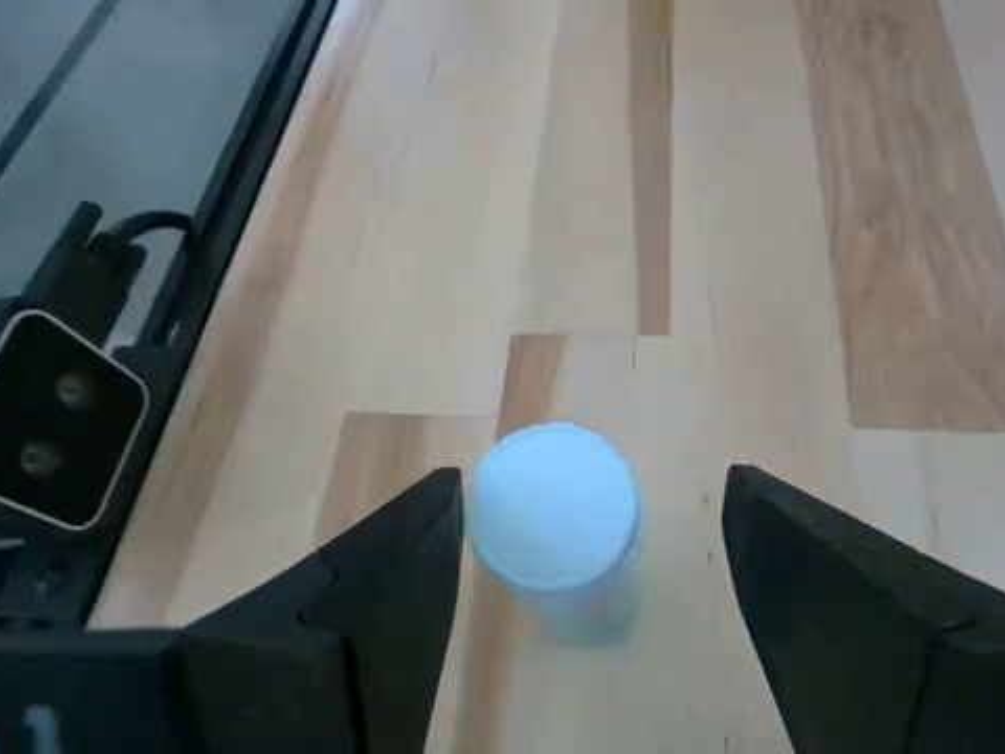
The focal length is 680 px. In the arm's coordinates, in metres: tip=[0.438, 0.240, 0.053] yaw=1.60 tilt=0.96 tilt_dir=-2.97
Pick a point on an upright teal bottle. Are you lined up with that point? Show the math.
Upright teal bottle: pixel (557, 509)
Going straight down, the gripper lands at: (598, 495)
Error right in the image ≈ -0.005 m
Error up in the image ≈ -0.004 m
Image right, in the arm's axes = (cos(yaw), sin(yaw)) = (cos(1.60), sin(1.60)) = (-0.029, 1.000)
Image up, in the arm's axes = (-sin(yaw), cos(yaw)) = (-1.000, -0.029)
Move = error right * image right + error up * image up = -0.005 * (-0.029, 1.000) + (-0.004) * (-1.000, -0.029) = (0.004, -0.005) m
New position = tip + move = (0.438, 0.240) + (0.004, -0.005) = (0.442, 0.235) m
Length of the move = sqrt(0.004^2 + (-0.005)^2) = 0.006 m
Lined up (within 0.02 m)? 0.006 < 0.02, so yes
